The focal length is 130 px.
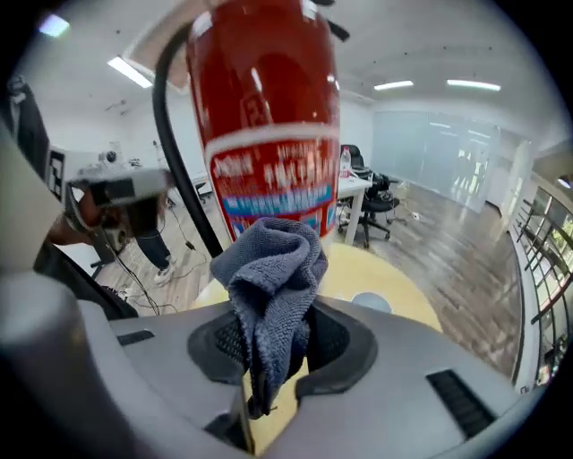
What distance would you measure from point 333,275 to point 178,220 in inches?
125.96

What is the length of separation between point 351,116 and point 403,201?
145.18 inches

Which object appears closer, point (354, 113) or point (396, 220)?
point (396, 220)

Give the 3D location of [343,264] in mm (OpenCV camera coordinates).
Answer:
(170, 105, 368)

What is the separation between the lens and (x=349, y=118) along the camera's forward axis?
376.9 centimetres

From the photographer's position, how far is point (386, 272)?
316 millimetres

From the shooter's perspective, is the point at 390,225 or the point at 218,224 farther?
the point at 218,224

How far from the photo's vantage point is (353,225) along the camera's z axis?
40.54 inches

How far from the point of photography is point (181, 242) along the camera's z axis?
5.926ft

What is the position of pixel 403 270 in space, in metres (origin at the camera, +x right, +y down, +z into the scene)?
(1.204, 0.432, 1.080)

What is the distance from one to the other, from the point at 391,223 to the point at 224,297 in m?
2.276

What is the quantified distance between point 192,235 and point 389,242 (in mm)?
2823

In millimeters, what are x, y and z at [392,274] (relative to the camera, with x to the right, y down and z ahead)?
(300, 131, 307)

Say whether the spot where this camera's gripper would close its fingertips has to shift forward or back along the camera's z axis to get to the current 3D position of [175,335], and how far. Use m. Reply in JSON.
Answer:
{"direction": "back", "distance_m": 0.067}

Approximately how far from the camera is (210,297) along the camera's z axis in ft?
1.001

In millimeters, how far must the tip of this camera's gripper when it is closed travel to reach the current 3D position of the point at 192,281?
1577

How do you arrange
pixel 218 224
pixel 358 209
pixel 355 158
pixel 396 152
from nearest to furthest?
pixel 358 209
pixel 355 158
pixel 218 224
pixel 396 152

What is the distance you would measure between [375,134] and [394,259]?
213.98 inches

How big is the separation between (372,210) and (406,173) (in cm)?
427.8

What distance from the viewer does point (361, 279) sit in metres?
0.317

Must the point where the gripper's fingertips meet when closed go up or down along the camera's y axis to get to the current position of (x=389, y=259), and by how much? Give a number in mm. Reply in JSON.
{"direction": "down", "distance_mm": 290}

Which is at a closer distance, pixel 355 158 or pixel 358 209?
pixel 358 209

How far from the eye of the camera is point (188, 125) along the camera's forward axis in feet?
8.977

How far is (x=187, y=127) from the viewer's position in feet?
9.089

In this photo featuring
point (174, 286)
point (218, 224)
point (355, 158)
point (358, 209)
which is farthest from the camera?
point (218, 224)

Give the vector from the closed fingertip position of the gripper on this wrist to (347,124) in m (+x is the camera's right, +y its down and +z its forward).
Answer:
(2.257, -3.735, 3.763)

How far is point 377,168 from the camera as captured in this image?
450.0cm
